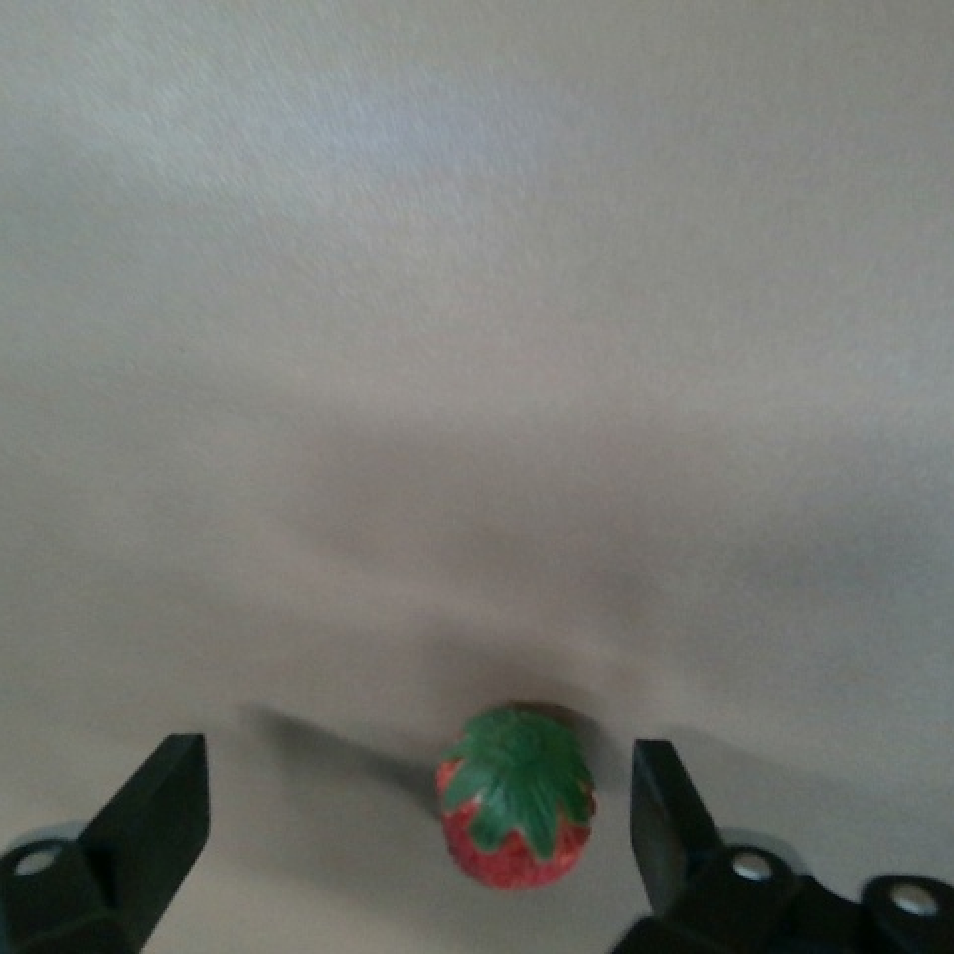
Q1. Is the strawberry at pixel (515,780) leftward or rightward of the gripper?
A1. Right

